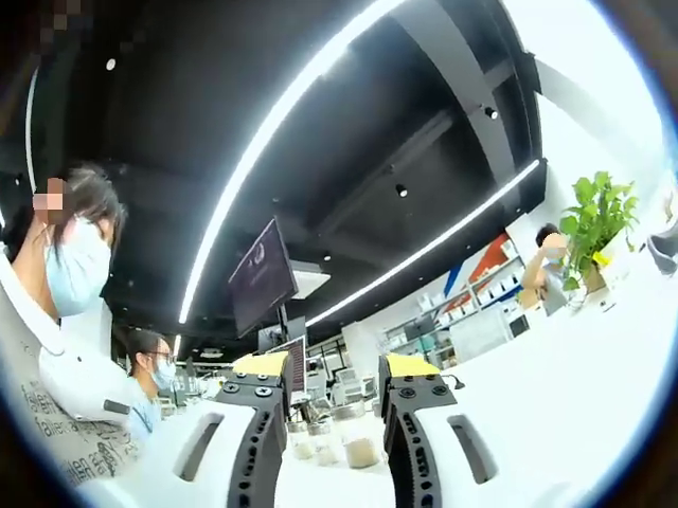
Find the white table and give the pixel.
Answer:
[572,381]

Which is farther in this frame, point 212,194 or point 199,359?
point 199,359

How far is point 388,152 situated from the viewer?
256.3 centimetres

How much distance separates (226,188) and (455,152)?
2.96 m

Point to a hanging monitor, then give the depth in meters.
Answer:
[260, 277], 0.967 meters

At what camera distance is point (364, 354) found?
18.555ft

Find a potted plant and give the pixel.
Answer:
(593, 222)

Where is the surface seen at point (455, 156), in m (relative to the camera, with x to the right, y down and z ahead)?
(1.715, -1.430, 2.692)

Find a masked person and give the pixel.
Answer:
(74, 275)

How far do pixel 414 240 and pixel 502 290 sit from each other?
2412mm

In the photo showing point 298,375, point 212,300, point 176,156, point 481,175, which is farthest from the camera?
point 212,300

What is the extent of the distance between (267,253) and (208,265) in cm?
310.4

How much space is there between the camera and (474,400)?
1.154 feet

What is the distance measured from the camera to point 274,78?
1.61 metres

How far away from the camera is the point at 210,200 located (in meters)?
2.51

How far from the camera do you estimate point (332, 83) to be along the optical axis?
1760mm

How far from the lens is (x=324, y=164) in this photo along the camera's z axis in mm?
2550

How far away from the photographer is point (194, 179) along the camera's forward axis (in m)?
2.22

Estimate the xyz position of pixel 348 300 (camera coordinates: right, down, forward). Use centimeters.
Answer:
(24.8, 100.9, 487.6)

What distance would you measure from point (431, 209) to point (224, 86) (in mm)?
3478

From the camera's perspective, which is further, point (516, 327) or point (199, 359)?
point (199, 359)
